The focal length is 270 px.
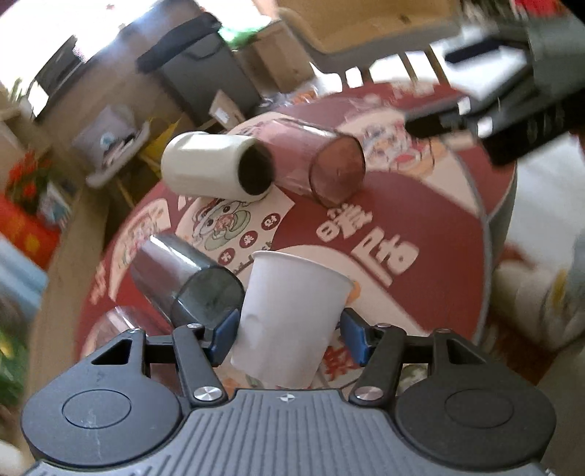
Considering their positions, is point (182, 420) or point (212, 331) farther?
point (212, 331)

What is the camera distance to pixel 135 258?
224mm

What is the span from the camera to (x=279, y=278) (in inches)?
5.22

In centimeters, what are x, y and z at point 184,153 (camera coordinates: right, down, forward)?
(-12.2, -11.1, 29.1)

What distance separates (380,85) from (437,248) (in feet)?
1.526

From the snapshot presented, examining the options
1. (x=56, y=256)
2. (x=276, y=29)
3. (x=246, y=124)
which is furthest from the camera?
(x=276, y=29)

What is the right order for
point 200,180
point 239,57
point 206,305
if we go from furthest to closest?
point 239,57 > point 200,180 > point 206,305

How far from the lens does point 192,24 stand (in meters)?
1.165

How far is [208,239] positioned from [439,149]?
26.3 centimetres

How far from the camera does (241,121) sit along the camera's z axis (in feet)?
4.589

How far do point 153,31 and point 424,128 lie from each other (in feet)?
6.363

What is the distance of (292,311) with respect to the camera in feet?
0.423

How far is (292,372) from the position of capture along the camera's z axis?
0.128 metres

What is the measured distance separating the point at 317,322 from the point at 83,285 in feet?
3.504

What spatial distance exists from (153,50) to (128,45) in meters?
0.271

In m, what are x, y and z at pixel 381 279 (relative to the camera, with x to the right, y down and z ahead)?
(0.064, 0.021, 0.180)

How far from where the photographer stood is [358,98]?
0.473 meters

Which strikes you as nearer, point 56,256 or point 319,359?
point 319,359

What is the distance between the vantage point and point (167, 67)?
4.005 feet

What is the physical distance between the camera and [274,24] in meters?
1.341

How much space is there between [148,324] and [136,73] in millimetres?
1836

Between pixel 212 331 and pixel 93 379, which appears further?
pixel 212 331

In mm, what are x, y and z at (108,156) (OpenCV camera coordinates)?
(-968, -493, 1178)
